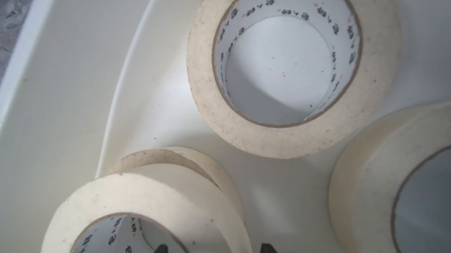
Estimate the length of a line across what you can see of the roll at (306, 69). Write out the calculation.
Real span ≈ 11.7 cm
Endpoints: (187, 69), (395, 69)
Span in pixels = 395 - 187 = 208 px
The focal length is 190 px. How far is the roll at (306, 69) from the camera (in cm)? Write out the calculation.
Distance from the camera = focal length * real span / span in pixels = 190 * 11.7 / 208 = 10.7 cm
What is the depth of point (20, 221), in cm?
12.3
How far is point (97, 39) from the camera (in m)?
0.108
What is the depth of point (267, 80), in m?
0.149
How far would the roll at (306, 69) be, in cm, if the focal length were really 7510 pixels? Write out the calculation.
Distance from the camera = focal length * real span / span in pixels = 7510 * 11.7 / 208 = 422.4 cm
